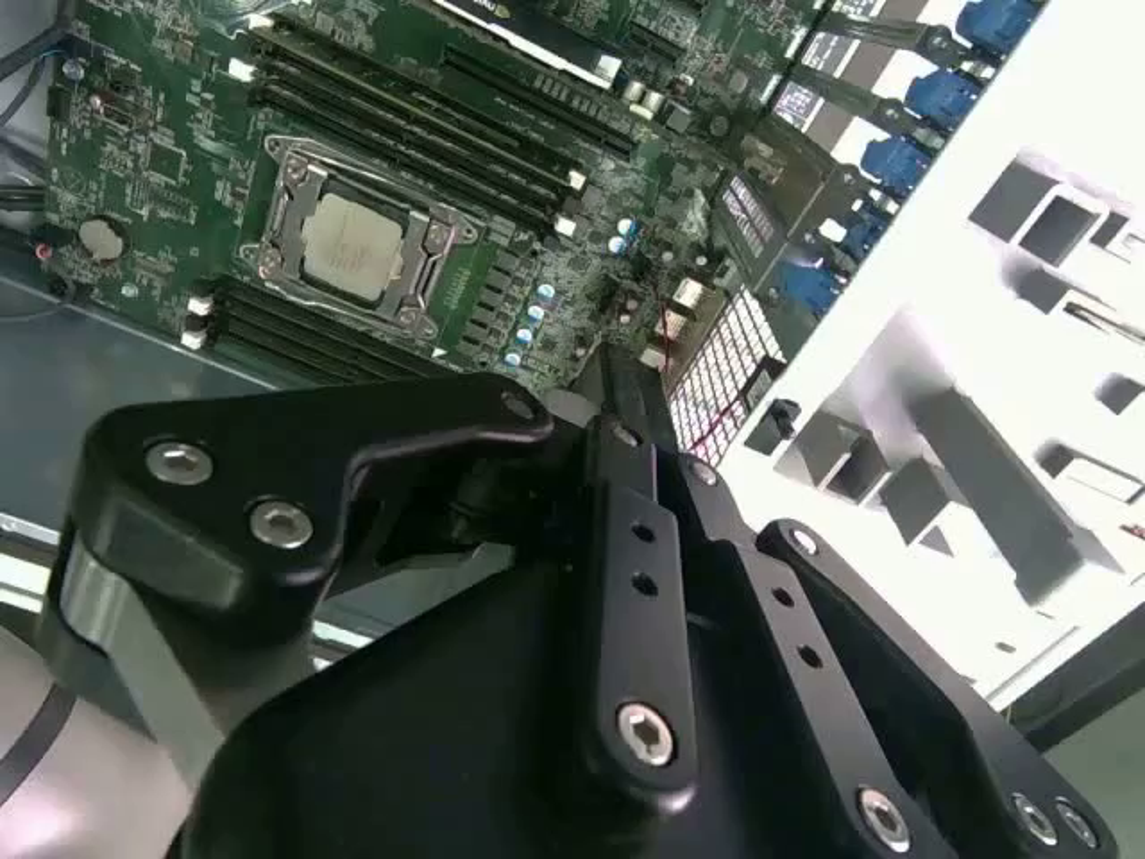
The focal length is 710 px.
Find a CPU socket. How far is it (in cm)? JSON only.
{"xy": [360, 240], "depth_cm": 33.3}
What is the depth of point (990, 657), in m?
0.51
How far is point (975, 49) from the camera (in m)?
0.18
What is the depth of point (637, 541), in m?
0.09
